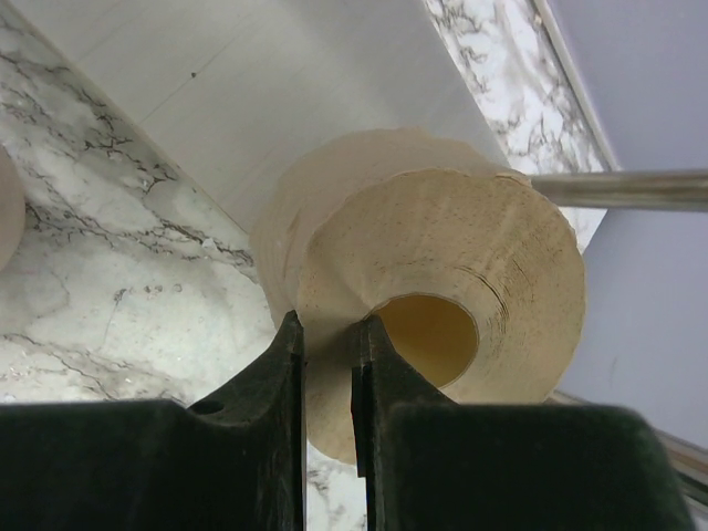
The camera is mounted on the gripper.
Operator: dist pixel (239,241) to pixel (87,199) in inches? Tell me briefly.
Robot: Taking depth into account, pixel (239,241) and pixel (87,199) are 3.9 inches apart.
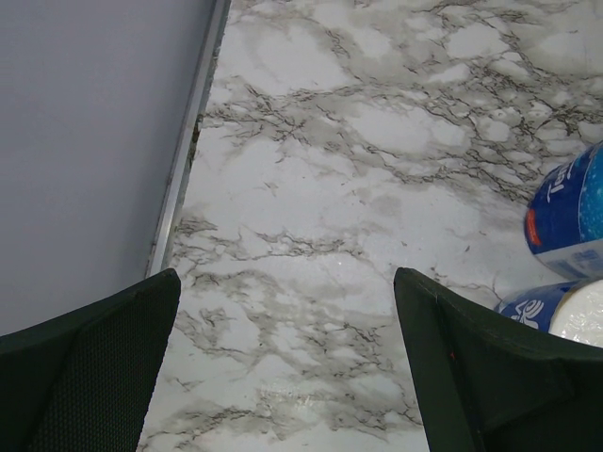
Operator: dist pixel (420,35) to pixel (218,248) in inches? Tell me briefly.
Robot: Taking depth into account, pixel (420,35) and pixel (218,248) are 11.7 inches apart.
